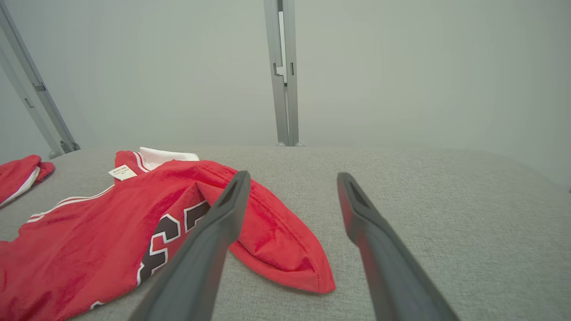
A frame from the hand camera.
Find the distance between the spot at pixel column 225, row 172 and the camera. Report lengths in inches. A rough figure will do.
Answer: 12 in.
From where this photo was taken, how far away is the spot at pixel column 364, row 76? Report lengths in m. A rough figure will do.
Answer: 0.63 m.
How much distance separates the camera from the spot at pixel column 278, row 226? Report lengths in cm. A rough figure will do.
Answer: 24 cm.
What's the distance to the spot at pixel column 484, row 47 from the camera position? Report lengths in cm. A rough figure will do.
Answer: 54 cm.
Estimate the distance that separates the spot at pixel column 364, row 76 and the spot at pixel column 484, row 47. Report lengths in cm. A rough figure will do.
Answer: 30 cm.
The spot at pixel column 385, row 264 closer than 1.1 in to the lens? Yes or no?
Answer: No.
